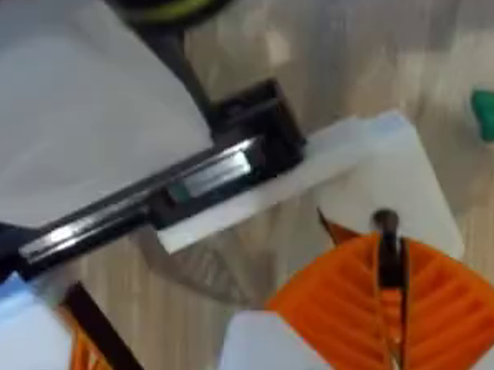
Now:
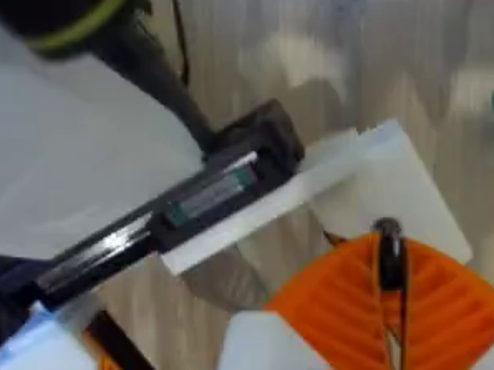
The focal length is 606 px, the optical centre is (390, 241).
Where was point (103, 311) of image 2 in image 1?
[78, 284]
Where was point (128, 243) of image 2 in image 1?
[122, 216]
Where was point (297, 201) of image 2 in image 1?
[301, 186]
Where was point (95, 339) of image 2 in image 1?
[71, 313]
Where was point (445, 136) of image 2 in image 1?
[421, 130]
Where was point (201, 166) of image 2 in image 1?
[209, 144]
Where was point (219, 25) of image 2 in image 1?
out of view
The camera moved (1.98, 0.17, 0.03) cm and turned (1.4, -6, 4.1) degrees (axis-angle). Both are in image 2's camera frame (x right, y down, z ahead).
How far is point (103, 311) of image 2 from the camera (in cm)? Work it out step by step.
In image 1: (78, 284)
Lens distortion: small
With the camera's turn undone = (78, 284) rotated by (-1.4, 6, -4.1) degrees = (158, 316)
Shift in x = 158 - 103 = 55 px
Pixels from centre = 158 - 390 = -232 px
Depth = (focal length * move right - pixels from centre * move ahead) / shift = (606 * 1.98 - (-232) * 0.03) / 55 = (1199.88 - (-6.96)) / 55 = 1206.84 / 55 = 21.9 cm
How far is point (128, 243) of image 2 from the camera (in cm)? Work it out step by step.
In image 1: (122, 216)
Lens distortion: small
With the camera's turn undone = (122, 216) rotated by (-1.4, 6, -4.1) degrees = (194, 248)
Shift in x = 194 - 128 = 66 px
Pixels from centre = 194 - 390 = -196 px
Depth = (focal length * move right - pixels from centre * move ahead) / shift = (606 * 1.98 - (-196) * 0.03) / 66 = (1199.88 - (-5.88)) / 66 = 1205.76 / 66 = 18.3 cm
